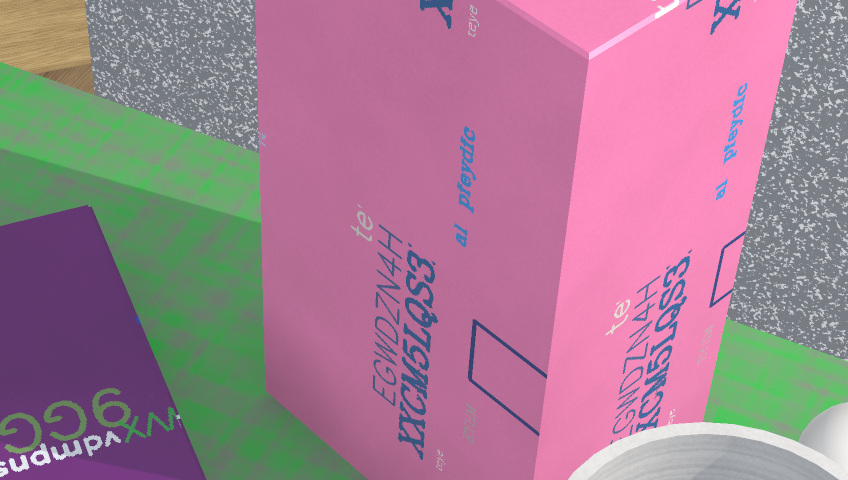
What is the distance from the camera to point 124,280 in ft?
1.707

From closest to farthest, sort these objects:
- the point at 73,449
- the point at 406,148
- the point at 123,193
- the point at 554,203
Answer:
the point at 554,203, the point at 406,148, the point at 73,449, the point at 123,193

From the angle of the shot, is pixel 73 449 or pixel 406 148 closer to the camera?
pixel 406 148

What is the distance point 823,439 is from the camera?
0.454m

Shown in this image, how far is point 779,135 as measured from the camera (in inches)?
24.35

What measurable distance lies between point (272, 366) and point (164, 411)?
1.45 inches

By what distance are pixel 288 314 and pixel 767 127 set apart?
131 mm

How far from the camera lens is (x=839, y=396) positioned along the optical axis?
501 mm

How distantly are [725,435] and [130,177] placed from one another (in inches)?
9.40

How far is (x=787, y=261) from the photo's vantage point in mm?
652

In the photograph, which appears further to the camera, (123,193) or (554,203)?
(123,193)

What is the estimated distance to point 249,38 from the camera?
69.8 cm

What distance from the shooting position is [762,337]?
0.515m

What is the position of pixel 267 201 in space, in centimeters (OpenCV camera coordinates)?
(-3.7, -0.9, 44.2)

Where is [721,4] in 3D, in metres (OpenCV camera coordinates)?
(0.056, -0.045, 0.355)

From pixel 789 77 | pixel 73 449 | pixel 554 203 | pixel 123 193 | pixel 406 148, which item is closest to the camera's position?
pixel 554 203

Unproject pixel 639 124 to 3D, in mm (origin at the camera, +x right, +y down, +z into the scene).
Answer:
(41, -22, 357)

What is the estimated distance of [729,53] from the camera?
1.208ft

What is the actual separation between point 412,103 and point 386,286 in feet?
0.188

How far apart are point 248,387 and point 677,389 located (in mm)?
117

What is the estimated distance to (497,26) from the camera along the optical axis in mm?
345

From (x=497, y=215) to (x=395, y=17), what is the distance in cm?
4.4

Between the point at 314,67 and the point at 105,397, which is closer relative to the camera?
the point at 314,67
